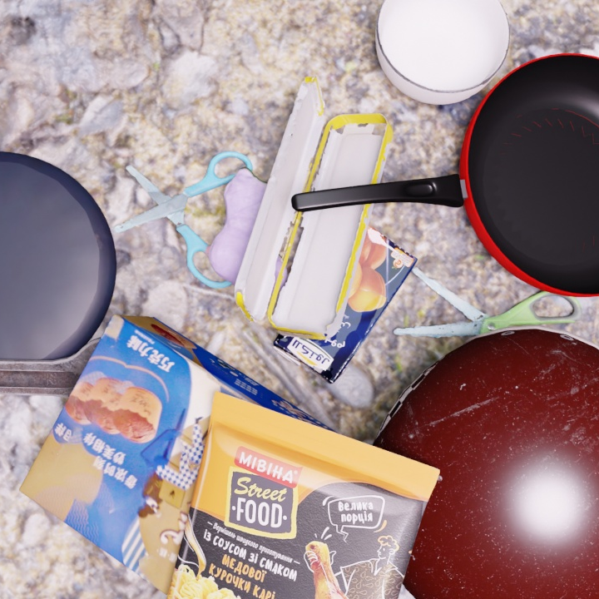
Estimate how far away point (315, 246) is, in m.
0.577
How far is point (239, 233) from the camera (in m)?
0.625
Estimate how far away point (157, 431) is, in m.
0.538
